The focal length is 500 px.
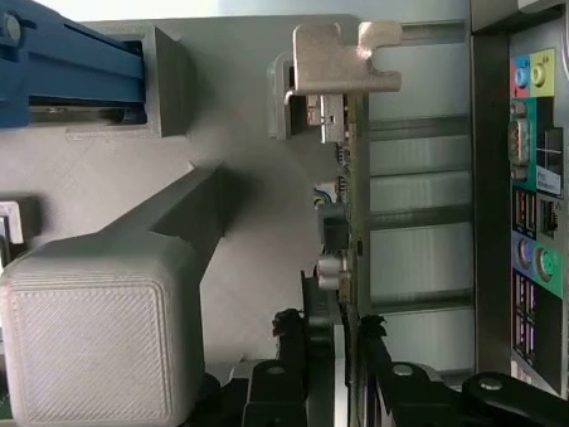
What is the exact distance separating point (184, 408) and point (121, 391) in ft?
0.034

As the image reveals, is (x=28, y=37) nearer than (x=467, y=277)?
Yes

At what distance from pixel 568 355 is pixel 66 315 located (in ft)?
0.547

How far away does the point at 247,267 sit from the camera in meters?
0.221

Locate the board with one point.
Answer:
(341, 192)

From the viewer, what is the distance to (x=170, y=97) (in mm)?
180

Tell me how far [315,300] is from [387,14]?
0.414 ft

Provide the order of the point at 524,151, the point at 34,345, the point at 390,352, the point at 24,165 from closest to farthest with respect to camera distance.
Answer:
the point at 34,345
the point at 524,151
the point at 24,165
the point at 390,352

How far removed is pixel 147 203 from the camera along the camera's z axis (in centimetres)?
12.5

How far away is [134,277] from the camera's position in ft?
0.242

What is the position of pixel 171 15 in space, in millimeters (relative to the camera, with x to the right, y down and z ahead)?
(-47, -83, 204)

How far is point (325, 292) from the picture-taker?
0.154 meters

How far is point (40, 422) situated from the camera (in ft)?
0.258

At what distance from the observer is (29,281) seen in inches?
2.91

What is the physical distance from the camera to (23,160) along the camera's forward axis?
0.210 metres

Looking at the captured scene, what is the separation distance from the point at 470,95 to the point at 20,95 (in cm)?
16.6

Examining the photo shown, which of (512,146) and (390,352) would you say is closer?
(512,146)

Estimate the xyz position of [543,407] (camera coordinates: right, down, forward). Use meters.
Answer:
(0.048, 0.036, 0.092)
